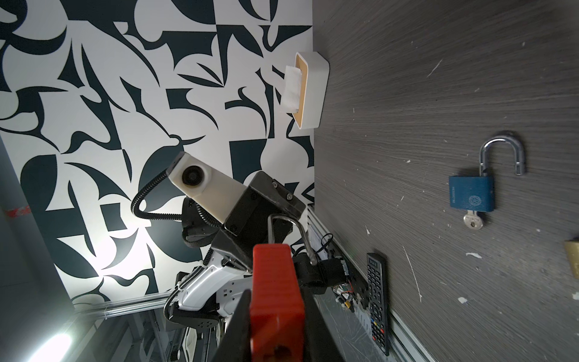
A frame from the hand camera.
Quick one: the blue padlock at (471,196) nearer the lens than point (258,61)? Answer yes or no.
yes
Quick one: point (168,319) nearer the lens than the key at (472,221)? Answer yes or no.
no
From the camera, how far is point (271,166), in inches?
30.0 in
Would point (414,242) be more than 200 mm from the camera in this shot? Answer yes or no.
yes
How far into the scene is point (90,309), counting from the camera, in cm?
76.1 cm
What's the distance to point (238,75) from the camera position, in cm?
66.5 cm
